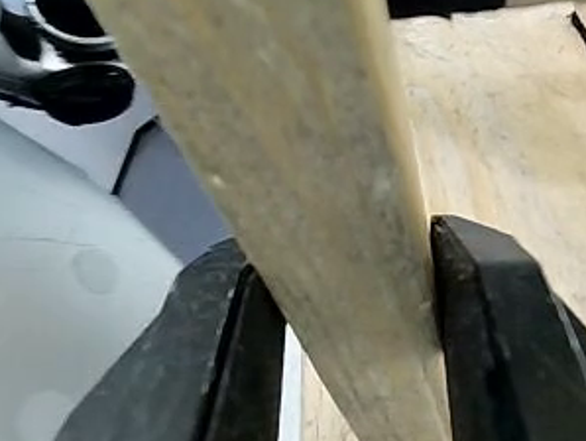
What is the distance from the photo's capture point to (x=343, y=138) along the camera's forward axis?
0.06m

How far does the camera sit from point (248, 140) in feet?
0.20

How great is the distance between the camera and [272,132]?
0.196ft

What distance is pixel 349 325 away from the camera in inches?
3.44

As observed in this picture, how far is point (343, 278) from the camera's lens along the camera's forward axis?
0.257 ft

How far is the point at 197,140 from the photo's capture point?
0.06 meters

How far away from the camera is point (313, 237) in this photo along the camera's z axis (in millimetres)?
73

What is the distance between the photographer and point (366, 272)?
7.8 centimetres

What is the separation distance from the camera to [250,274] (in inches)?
3.07
